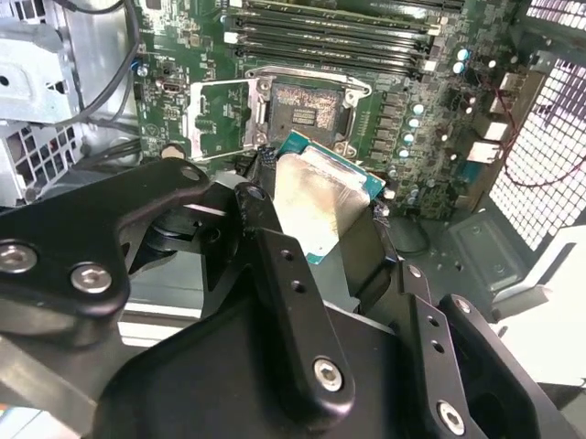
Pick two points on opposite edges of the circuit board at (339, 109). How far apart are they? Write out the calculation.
Real size: about 29.0 cm
Opposite edges: (138, 109), (483, 109)
Size in the image = 483 - 138 = 345 px
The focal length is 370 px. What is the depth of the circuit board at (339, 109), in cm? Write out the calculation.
Distance = focal length * real size / size in the image = 370 * 29.0 / 345 = 31.1 cm
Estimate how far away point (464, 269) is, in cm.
28.5
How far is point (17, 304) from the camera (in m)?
0.05
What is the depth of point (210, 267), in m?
0.11
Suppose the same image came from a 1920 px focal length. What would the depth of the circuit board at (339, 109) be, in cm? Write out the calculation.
Distance = focal length * real size / size in the image = 1920 * 29.0 / 345 = 161.4 cm
